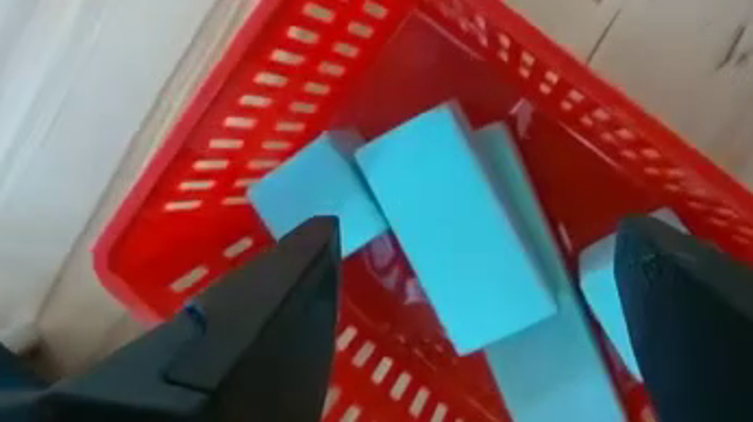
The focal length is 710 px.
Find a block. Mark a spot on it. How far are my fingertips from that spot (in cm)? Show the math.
Where the fingertips would meet: at (489, 251), depth ≈ 11.0 cm
Block: at (445, 207), depth ≈ 17.9 cm
Ahead = object depth - fingertip depth = 17.9 - 11.0 = 6.9 cm
Right of the fingertips ≈ -0.5 cm
Down from the fingertips ≈ 0.1 cm
Straight-line distance = √(ahead² + right² + down²) = √(6.9² + (-0.5)² + 0.1²) = 6.9 cm
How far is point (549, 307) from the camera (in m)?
0.177
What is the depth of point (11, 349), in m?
0.243
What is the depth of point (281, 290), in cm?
7.7
